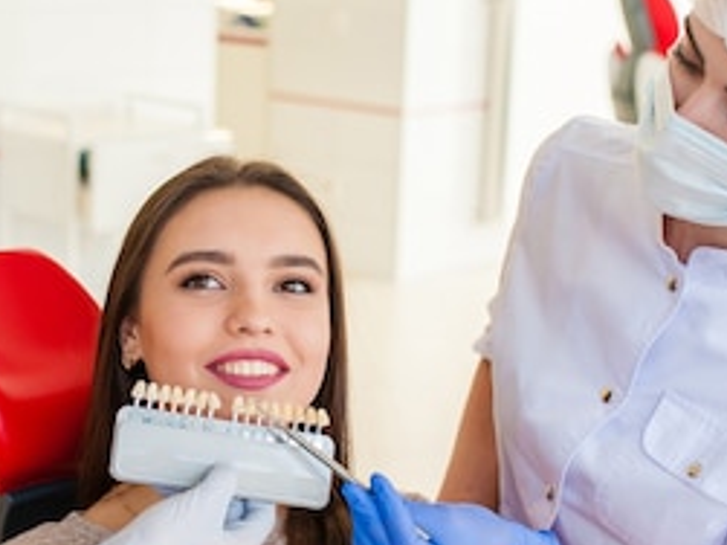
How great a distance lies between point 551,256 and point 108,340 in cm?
46

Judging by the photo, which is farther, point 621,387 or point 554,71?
point 554,71

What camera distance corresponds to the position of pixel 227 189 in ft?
5.46

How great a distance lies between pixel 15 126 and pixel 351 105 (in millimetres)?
1529

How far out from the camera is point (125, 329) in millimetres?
1661

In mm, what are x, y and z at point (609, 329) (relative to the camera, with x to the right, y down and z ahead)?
(237, 55, 1620)

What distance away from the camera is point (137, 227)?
5.49ft

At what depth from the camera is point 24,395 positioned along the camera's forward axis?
165 centimetres

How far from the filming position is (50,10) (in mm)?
4525

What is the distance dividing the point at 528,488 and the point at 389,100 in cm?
393

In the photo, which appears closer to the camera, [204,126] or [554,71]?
[204,126]

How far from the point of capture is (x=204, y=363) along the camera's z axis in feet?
5.19

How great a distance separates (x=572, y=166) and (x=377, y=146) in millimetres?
3876

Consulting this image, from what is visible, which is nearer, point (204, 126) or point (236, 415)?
point (236, 415)

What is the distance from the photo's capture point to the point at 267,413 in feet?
5.01

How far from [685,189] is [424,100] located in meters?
4.08

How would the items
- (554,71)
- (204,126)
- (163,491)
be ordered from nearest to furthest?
(163,491) < (204,126) < (554,71)

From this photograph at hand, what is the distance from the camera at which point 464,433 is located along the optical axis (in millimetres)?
1836

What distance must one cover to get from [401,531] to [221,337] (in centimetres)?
33

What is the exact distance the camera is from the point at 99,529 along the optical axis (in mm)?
1536

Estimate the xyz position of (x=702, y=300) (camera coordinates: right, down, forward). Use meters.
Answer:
(0.32, 0.03, 1.57)

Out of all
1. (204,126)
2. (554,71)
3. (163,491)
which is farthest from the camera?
(554,71)

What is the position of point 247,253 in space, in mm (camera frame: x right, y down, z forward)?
(-115, -19, 1621)
